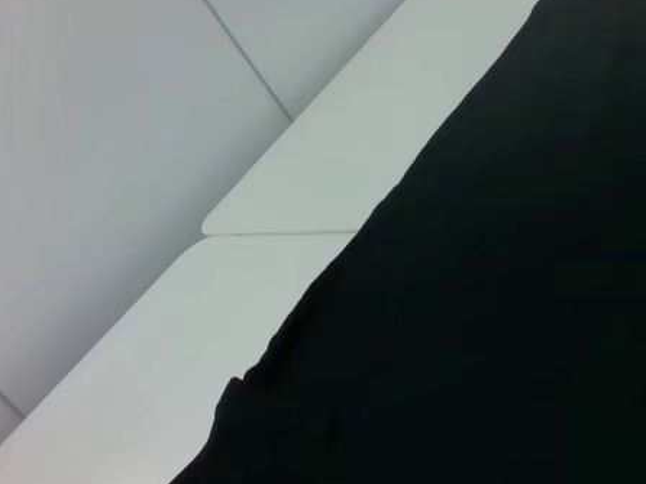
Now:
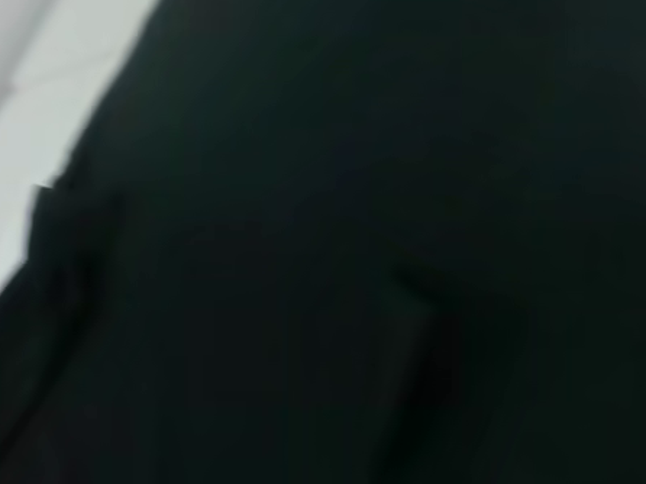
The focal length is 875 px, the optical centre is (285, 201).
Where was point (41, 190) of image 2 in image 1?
[232, 381]
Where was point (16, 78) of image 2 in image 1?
[208, 224]
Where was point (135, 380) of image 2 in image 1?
out of view
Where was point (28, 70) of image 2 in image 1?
[223, 218]
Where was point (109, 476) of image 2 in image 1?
out of view
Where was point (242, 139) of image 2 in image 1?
[522, 411]
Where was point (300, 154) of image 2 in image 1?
[623, 470]
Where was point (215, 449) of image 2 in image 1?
out of view
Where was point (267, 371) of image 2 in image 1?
out of view
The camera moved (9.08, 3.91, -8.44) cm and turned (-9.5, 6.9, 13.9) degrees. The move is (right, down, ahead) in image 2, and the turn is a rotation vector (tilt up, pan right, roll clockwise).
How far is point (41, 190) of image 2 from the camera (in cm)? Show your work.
Match in image 1: (232, 381)
Lens distortion: small
Without the rotation = (232, 381) rotated by (9.5, -6.9, -13.9) degrees = (155, 256)
Shift in x = 155 - 41 = 114 px
Pixels from centre = 155 - 285 = -130 px
Depth = (focal length · move right - pixels from centre · move ahead) / shift = (875 · 9.08 - (-130) · (-8.44)) / 114 = (7945 - 1097.2) / 114 = 6847.8 / 114 = 60.1 cm
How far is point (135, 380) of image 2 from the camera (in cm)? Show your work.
Match in image 1: out of view, so can't triangulate
Estimated depth ≈ 43.8 cm
